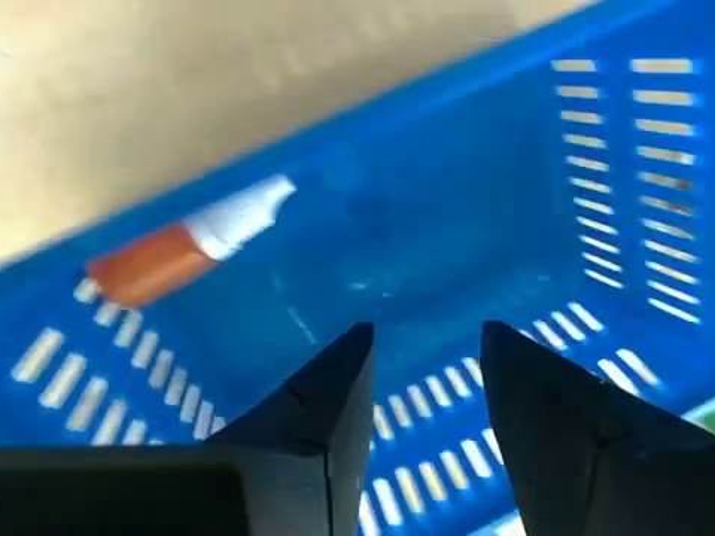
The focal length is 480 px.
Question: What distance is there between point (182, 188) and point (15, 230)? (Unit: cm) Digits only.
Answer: 7.2

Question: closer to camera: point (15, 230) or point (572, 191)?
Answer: point (15, 230)

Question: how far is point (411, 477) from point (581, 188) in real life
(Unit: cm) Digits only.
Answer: 9.8

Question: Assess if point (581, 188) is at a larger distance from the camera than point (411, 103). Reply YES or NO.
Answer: YES

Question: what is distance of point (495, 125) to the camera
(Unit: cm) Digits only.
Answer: 13.6

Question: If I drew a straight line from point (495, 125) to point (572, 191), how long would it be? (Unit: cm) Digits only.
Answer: 3.2

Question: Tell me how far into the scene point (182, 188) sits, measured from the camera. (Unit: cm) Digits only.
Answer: 7.5

